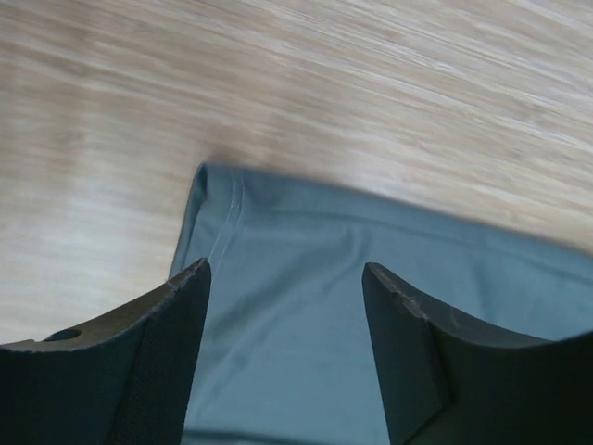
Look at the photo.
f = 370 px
Pixel (291, 407) lies at roughly 26cm from the camera.
With pixel (220, 91) set to zero depth, pixel (221, 298) sits at 3cm.
Ranking pixel (249, 349) and pixel (163, 403) by depth, the farther comes out as pixel (249, 349).
